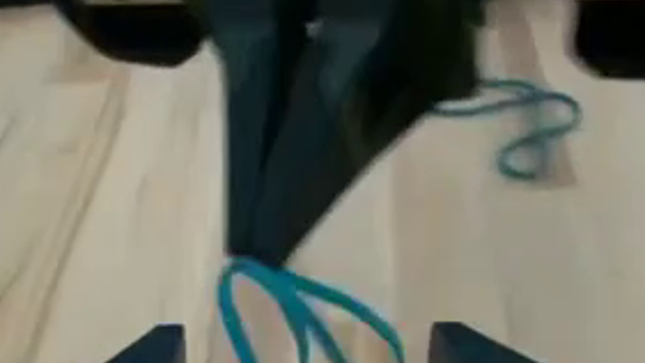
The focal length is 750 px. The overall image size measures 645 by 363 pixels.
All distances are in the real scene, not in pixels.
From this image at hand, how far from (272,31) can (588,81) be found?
0.985 ft

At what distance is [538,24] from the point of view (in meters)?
0.478

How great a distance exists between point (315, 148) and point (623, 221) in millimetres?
230

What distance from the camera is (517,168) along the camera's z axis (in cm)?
38.0

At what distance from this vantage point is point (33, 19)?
1.750 feet

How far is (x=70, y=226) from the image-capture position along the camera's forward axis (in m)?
0.367

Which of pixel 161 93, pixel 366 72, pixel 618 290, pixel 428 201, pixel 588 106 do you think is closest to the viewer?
pixel 366 72

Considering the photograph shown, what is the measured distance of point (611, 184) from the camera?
1.204 feet

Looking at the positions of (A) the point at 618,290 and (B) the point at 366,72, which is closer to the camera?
(B) the point at 366,72

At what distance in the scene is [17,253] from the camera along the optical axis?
355 mm

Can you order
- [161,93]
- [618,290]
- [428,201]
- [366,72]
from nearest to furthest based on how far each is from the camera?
[366,72] < [618,290] < [428,201] < [161,93]

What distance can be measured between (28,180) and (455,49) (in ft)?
0.942

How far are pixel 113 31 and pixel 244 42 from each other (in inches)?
3.19

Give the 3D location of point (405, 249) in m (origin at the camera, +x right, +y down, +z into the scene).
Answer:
(0.037, 0.031, 0.344)

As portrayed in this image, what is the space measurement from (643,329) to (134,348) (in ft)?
0.858

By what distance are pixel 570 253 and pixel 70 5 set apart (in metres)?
0.232

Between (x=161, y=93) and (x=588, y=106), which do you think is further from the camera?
(x=161, y=93)

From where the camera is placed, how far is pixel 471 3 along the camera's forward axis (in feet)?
0.576

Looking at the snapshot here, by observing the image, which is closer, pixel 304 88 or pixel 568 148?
pixel 304 88

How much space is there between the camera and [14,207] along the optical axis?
0.380 metres

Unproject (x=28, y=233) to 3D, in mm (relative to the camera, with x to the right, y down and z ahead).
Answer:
(-150, 26, 366)

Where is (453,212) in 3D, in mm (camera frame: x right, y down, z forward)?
(61, 15, 359)

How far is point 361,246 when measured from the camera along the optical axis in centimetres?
34.5
